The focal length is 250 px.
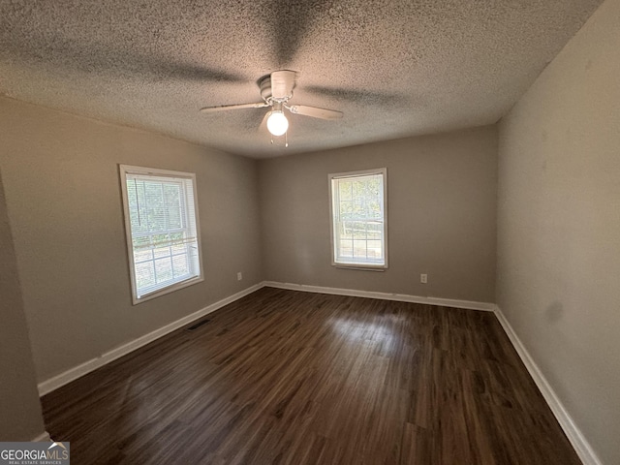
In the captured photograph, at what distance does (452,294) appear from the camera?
3479mm

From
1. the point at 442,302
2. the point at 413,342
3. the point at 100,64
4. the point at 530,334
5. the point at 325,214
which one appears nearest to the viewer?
the point at 100,64

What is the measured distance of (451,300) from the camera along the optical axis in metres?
3.49

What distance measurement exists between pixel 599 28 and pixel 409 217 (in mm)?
2508

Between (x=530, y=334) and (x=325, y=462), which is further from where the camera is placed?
(x=530, y=334)

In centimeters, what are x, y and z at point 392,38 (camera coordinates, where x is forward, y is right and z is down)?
(140, 45, -107)

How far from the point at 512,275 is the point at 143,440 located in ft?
11.1

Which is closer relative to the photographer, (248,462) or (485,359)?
(248,462)

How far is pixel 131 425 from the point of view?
1717mm

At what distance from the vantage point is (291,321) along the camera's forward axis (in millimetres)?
3262

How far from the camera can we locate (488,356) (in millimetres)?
2328

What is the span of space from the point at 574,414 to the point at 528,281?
1.00 meters

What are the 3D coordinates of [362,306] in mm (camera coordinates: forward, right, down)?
(3658, 760, 1067)

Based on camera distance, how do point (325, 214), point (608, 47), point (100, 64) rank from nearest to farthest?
point (608, 47)
point (100, 64)
point (325, 214)

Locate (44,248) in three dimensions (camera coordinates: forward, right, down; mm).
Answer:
(2084, -2181, 131)

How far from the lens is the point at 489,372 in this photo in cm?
212

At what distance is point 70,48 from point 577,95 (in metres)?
2.83

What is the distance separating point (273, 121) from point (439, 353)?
2.51 metres

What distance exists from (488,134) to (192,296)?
4.30m

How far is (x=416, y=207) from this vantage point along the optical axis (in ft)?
11.8

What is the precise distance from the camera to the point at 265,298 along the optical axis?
162 inches

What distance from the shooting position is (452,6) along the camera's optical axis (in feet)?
3.88
